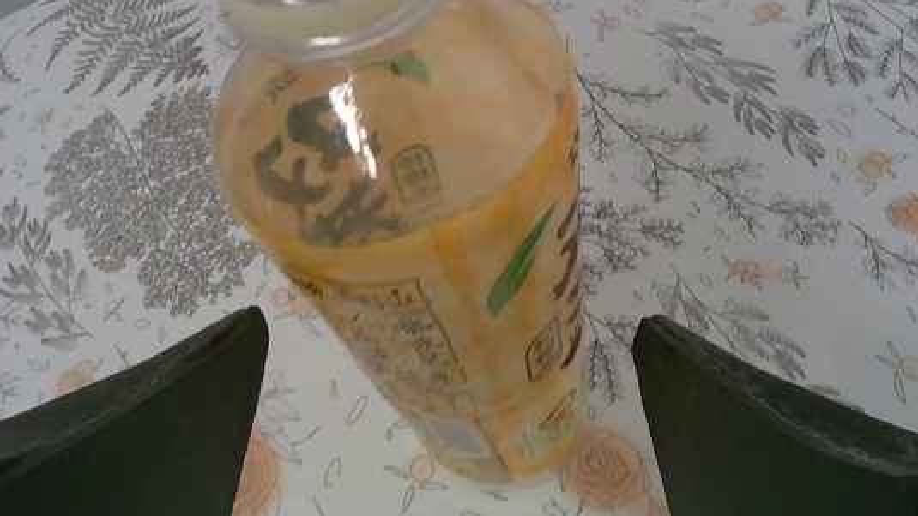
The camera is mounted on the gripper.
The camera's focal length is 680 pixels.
From the gripper camera's point of view, where exactly is the yellow bottle? Please answer with x, y, z in cm using the axes x right, y down, z forward.
[-0.8, -1.7, 9.1]
